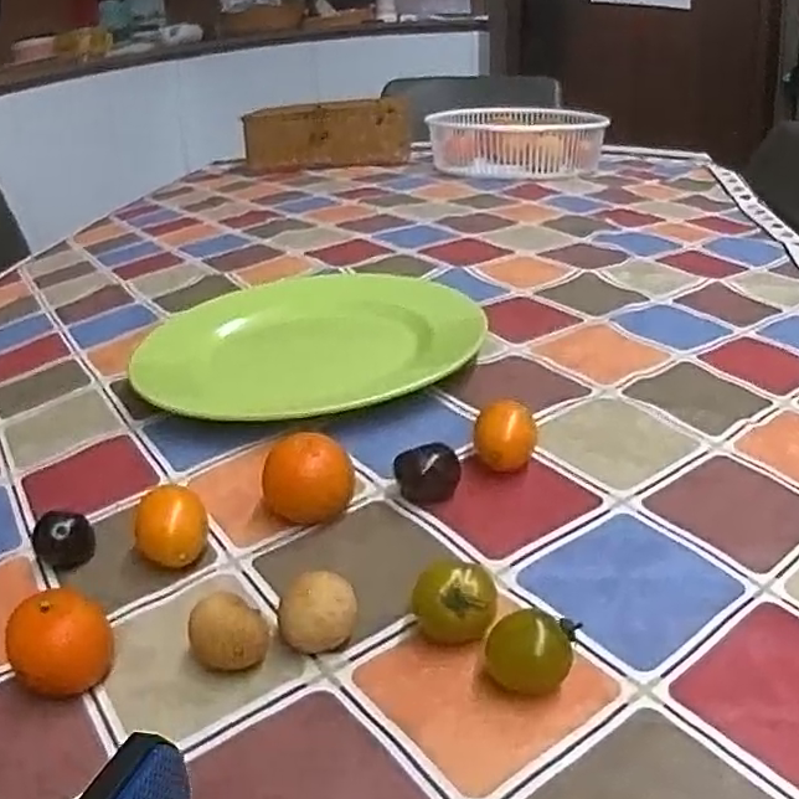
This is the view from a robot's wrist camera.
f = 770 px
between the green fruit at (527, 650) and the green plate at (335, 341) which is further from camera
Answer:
the green plate
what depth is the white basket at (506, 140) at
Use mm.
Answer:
approx. 951 millimetres
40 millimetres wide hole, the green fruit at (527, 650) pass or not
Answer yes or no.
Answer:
yes
